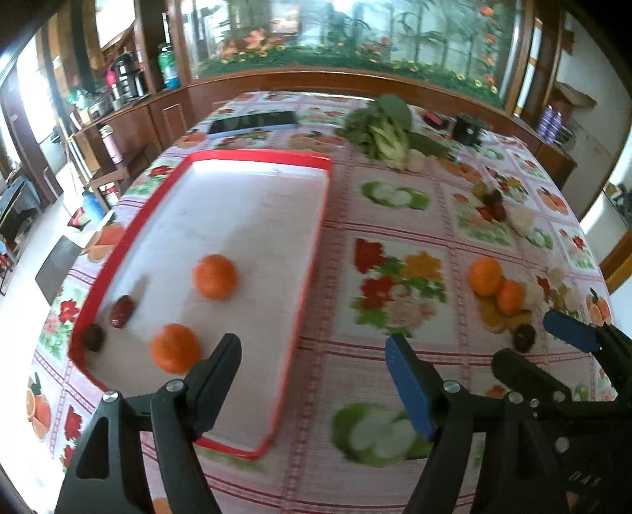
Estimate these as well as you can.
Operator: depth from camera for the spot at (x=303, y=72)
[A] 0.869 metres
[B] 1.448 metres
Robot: A
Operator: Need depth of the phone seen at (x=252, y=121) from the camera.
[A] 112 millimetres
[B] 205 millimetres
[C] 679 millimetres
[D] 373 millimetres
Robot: D
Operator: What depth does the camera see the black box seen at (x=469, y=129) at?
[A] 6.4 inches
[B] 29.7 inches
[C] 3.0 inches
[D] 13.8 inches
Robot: D
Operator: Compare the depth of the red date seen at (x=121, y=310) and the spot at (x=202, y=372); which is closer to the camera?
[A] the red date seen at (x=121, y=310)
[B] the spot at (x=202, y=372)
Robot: B
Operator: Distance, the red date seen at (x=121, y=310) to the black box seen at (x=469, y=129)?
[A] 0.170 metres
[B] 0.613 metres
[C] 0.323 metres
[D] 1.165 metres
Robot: B
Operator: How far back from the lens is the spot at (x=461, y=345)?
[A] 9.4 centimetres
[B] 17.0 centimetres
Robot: B
